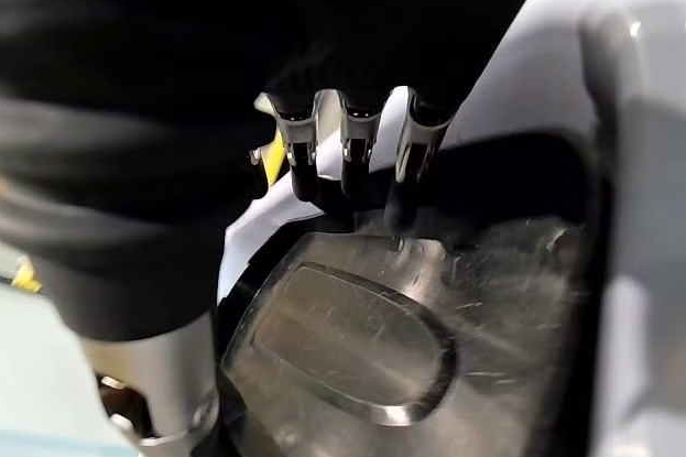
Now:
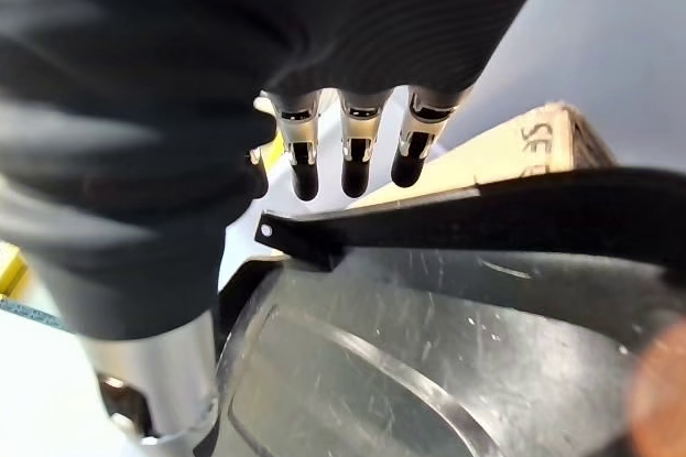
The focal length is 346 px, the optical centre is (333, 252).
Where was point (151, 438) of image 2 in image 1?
on the gripper
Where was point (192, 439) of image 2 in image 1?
on the gripper
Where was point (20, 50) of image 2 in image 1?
on the gripper
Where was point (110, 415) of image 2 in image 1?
on the gripper
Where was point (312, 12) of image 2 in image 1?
on the gripper
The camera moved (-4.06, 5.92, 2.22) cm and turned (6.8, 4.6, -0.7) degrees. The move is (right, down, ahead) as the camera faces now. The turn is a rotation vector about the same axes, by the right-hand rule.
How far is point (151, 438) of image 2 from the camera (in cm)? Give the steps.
Match in image 1: it moves with the camera, so can't triangulate
Depth ≈ 7.7 cm
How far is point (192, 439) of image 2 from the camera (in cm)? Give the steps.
Match in image 1: it moves with the camera, so can't triangulate
Depth ≈ 8.2 cm
